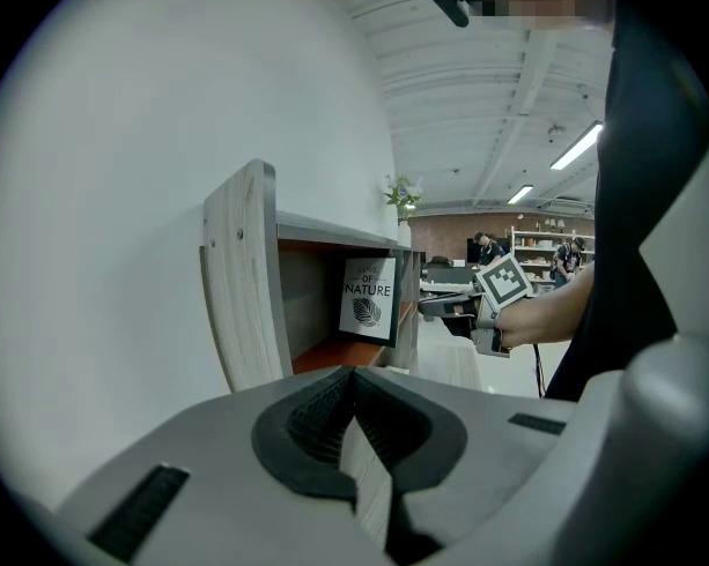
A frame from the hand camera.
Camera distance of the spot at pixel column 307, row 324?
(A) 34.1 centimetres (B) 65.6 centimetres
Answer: (A)
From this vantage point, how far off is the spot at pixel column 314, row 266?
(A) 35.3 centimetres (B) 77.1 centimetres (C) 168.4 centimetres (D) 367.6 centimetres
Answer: (A)
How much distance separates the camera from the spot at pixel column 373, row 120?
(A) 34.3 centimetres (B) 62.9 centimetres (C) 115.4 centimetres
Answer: (B)
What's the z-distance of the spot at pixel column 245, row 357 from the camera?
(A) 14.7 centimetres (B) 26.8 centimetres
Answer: (A)
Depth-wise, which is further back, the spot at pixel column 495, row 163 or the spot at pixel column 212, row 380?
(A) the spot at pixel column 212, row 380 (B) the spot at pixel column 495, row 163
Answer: (B)
